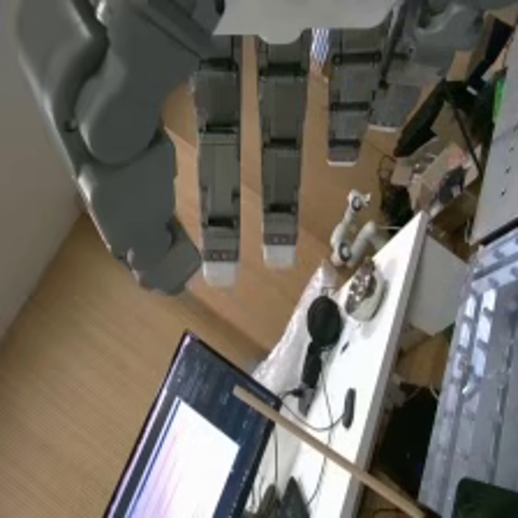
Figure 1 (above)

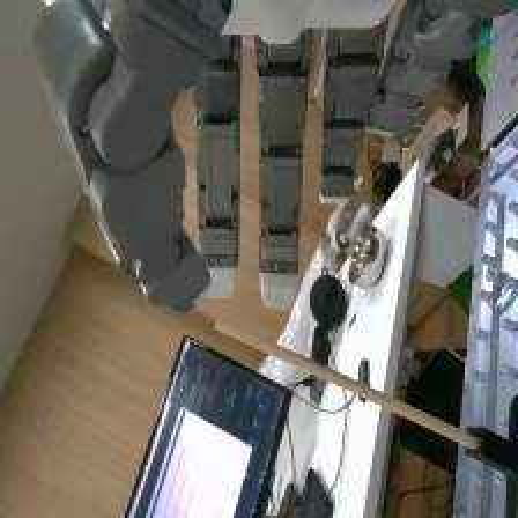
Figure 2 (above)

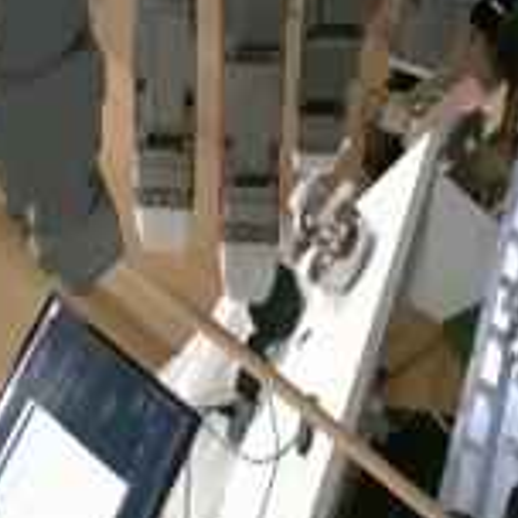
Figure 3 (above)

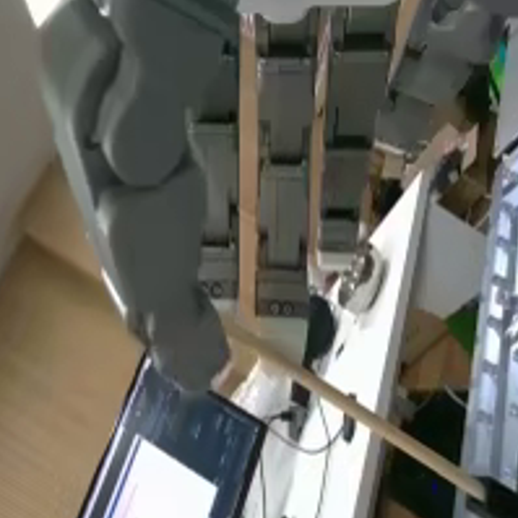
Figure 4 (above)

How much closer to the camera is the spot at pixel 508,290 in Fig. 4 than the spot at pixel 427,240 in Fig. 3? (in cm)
43

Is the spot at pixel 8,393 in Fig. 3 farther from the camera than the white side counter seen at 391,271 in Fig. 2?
yes

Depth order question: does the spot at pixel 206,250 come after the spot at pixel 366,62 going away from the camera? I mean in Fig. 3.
no

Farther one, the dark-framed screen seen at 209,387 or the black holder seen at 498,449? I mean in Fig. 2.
dark-framed screen

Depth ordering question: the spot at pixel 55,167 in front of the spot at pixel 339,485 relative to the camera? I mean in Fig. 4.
no

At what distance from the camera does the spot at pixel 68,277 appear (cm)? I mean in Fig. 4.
260

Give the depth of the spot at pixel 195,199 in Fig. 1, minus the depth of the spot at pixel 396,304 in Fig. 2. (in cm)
214

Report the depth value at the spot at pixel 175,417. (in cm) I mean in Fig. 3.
82

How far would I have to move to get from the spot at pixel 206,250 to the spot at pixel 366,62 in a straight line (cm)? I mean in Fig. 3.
163

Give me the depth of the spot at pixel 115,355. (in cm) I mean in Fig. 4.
251

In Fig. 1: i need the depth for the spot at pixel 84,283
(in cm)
261

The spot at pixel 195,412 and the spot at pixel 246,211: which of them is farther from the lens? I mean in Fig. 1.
spot at pixel 246,211

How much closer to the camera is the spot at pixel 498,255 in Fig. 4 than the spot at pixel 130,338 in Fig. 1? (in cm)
231

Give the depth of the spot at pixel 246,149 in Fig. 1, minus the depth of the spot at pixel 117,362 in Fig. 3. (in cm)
242

